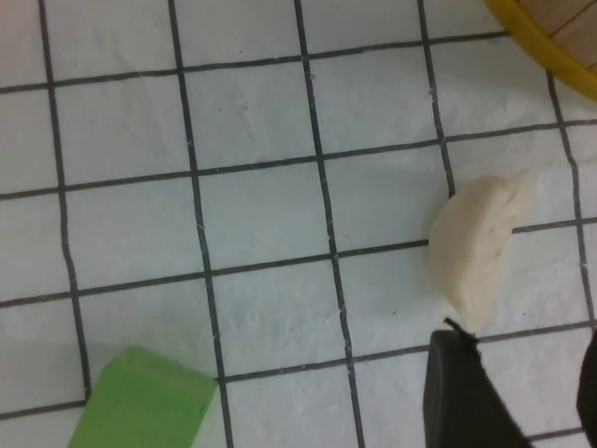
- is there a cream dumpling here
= Yes.
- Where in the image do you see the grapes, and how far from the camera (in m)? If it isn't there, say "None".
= None
